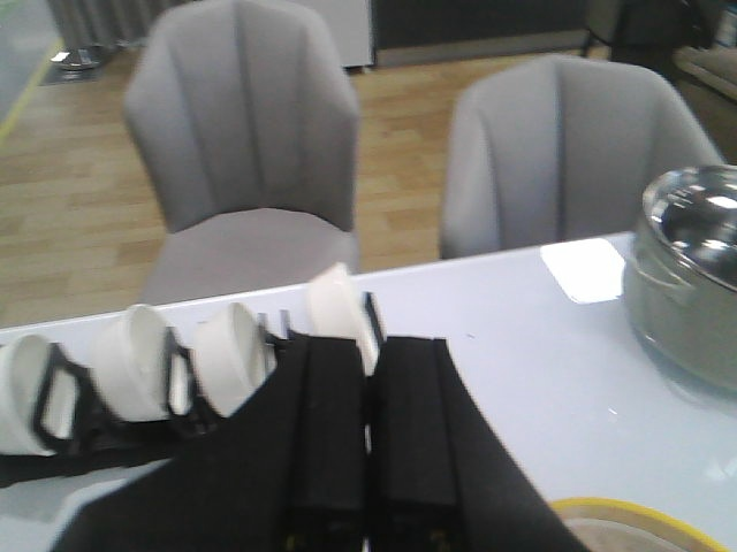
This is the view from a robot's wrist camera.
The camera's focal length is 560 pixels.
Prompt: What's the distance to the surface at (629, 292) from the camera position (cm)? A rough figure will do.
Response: It's roughly 65 cm from the lens.

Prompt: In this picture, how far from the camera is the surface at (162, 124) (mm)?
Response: 1215 mm or so.

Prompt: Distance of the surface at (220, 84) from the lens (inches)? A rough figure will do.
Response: 49 in from the camera.

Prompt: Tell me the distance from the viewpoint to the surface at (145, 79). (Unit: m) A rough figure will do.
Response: Somewhere near 1.16 m.

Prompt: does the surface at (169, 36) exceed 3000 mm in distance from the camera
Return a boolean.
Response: false

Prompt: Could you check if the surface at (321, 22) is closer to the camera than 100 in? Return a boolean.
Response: true

